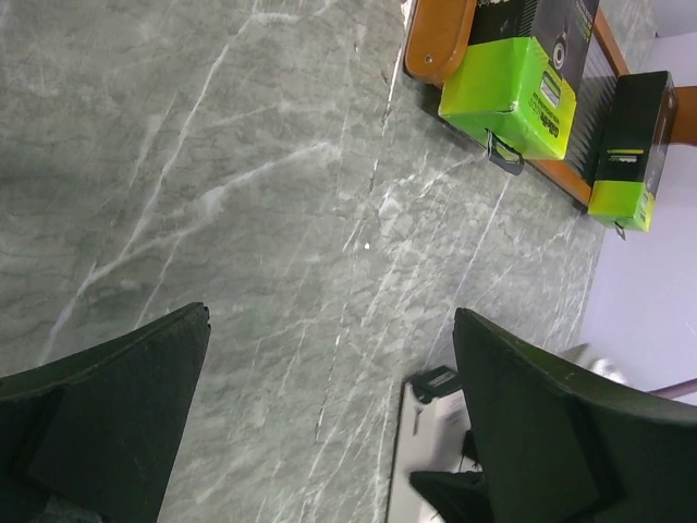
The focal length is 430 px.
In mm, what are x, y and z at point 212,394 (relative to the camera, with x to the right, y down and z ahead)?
(-75, 73, 238)

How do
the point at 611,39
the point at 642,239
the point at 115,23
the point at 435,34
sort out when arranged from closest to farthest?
the point at 115,23
the point at 435,34
the point at 611,39
the point at 642,239

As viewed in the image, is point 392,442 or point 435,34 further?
point 392,442

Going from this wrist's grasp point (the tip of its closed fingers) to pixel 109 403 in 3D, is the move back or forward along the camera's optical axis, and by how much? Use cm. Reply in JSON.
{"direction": "back", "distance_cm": 6.1}

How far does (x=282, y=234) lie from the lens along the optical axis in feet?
0.818

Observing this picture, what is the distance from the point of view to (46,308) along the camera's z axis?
17.3cm

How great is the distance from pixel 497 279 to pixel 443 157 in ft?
0.575

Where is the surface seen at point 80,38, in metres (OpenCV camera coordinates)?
(-0.103, -0.087, 0.163)

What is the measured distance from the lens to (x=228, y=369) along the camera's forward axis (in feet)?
0.791

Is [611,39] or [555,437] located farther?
[611,39]

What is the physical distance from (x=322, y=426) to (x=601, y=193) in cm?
45.9

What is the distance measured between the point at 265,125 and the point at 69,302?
12.6cm

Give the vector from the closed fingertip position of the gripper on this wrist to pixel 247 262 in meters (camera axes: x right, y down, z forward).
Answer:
(-0.049, -0.019, 0.087)

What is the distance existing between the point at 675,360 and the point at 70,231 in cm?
83.3

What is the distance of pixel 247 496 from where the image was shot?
0.888 feet

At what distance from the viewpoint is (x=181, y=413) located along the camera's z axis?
0.127 meters

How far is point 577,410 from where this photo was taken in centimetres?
6.9

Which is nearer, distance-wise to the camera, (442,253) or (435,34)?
(435,34)

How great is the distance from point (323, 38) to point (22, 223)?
6.99 inches

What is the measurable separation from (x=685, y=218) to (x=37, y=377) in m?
0.853

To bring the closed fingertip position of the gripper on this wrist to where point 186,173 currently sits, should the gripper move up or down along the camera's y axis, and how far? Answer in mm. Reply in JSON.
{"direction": "up", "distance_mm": 61}

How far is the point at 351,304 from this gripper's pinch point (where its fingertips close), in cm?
15.4

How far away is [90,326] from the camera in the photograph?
0.186 m

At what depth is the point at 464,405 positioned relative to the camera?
1.228ft

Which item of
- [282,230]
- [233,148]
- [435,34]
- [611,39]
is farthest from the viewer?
[611,39]

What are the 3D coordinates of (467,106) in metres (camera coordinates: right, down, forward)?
(0.077, -0.100, 0.269)

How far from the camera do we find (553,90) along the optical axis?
0.287 metres
